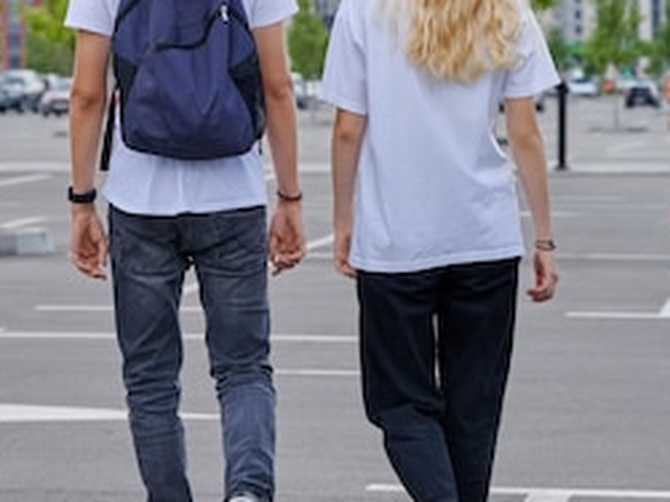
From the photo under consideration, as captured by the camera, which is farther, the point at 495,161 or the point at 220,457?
the point at 220,457

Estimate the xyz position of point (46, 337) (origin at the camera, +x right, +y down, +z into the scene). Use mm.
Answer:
(-1495, 450, 13104)

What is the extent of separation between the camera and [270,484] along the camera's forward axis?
600 centimetres

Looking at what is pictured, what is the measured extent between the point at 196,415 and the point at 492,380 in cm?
382

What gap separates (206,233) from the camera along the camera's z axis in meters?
6.06

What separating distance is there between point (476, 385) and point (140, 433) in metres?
0.83

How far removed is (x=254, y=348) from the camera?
6.15 meters

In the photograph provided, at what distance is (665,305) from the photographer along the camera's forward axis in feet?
49.1

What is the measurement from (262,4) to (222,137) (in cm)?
36

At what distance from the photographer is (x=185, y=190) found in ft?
19.8

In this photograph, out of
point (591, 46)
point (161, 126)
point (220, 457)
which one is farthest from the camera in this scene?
point (591, 46)

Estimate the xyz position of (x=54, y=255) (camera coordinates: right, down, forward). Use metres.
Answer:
(-2.18, 0.03, 19.65)

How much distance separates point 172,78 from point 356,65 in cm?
44

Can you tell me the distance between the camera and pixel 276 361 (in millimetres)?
11875

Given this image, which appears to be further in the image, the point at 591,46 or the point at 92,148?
the point at 591,46

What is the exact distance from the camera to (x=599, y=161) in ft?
132

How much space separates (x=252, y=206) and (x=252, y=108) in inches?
9.8

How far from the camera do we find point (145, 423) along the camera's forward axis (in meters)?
6.15

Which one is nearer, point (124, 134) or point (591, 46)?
point (124, 134)

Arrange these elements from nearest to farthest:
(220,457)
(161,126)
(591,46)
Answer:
(161,126)
(220,457)
(591,46)

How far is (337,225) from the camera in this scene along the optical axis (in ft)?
20.2

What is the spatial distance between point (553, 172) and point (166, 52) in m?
31.0

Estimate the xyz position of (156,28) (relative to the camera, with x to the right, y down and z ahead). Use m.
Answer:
(-0.43, -0.53, 6.00)
